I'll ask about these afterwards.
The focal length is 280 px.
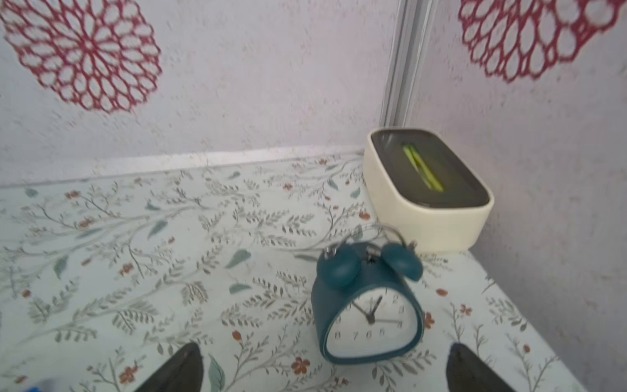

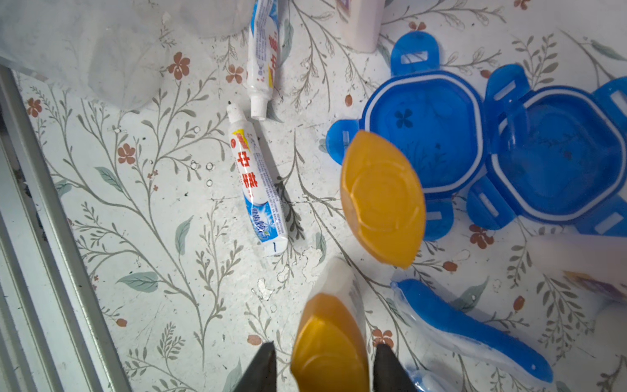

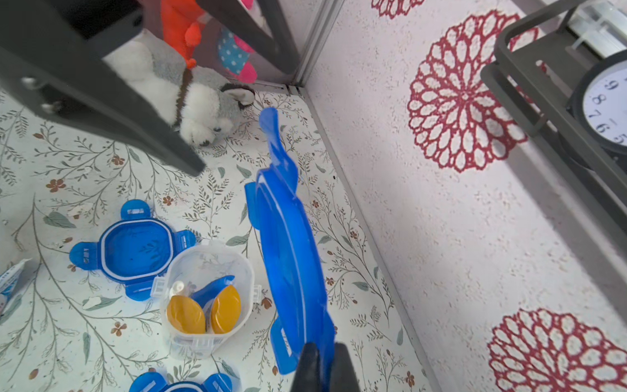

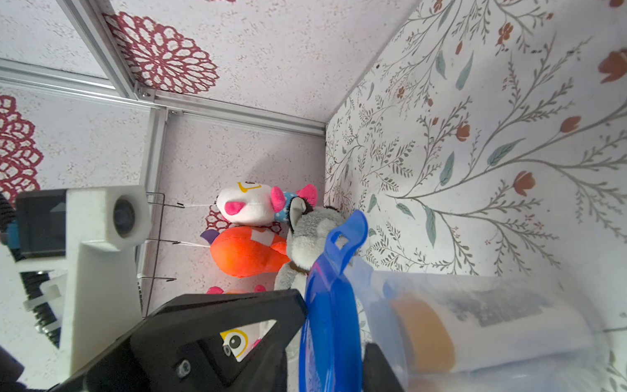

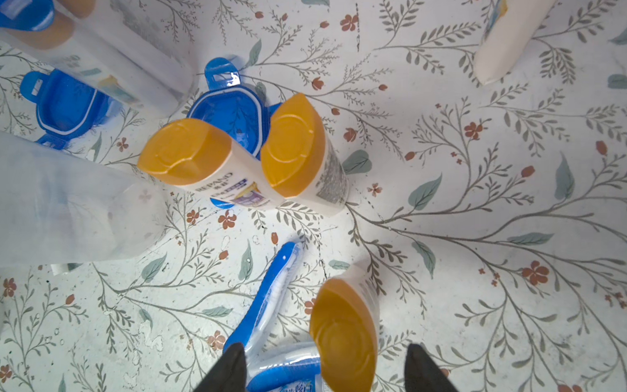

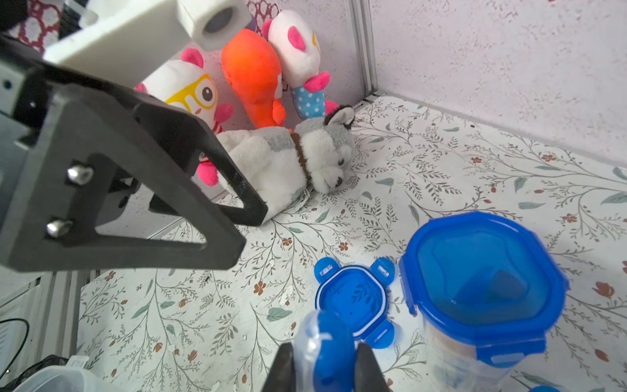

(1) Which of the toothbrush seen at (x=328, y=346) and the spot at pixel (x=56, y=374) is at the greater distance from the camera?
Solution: The spot at pixel (x=56, y=374) is the more distant one.
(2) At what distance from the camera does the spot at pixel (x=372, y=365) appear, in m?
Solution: 0.080 metres, roughly.
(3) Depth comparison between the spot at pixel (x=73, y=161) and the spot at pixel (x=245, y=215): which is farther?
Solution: It would be the spot at pixel (x=245, y=215).
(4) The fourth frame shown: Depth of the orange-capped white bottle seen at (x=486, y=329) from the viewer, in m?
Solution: About 0.119 metres from the camera.
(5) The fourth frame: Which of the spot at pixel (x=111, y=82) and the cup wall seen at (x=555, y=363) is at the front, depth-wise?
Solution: The cup wall seen at (x=555, y=363), by the look of it.
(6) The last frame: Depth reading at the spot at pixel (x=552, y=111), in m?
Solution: Around 0.427 metres.
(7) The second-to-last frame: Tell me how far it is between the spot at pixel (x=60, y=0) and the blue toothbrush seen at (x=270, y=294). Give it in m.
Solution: It's about 0.220 metres.
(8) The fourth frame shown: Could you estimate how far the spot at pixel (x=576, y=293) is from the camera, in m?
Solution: It's roughly 0.153 metres from the lens.
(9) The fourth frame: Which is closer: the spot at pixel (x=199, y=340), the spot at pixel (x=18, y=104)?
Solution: The spot at pixel (x=199, y=340) is nearer the lens.
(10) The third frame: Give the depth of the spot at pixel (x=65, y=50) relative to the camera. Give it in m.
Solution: Around 0.093 metres.
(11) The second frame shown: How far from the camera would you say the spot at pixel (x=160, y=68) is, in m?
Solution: I'd estimate 0.232 metres.
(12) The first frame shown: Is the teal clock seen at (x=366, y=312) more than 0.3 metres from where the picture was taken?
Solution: No.
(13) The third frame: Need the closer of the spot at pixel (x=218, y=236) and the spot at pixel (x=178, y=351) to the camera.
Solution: The spot at pixel (x=178, y=351) is nearer the lens.
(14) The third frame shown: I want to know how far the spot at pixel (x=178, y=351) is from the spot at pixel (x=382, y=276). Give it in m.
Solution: Around 0.347 metres, point to point.
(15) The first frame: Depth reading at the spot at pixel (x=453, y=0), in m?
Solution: The depth is 0.387 metres.
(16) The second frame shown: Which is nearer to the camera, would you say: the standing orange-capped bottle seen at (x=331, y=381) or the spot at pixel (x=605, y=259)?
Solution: the standing orange-capped bottle seen at (x=331, y=381)
